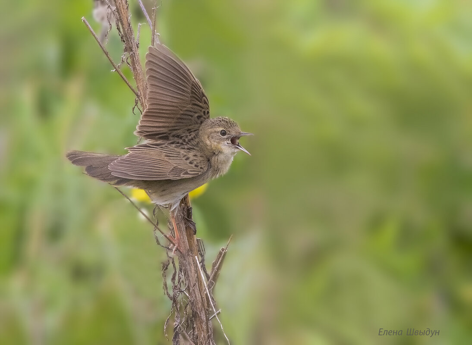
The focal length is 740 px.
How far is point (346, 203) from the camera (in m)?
0.604
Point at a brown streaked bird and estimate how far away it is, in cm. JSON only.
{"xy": [170, 139], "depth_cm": 46.0}
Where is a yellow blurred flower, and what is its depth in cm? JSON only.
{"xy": [146, 199], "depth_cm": 48.7}
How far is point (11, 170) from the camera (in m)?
0.634
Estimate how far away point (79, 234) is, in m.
0.608
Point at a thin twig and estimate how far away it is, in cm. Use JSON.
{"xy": [108, 56], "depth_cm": 39.5}
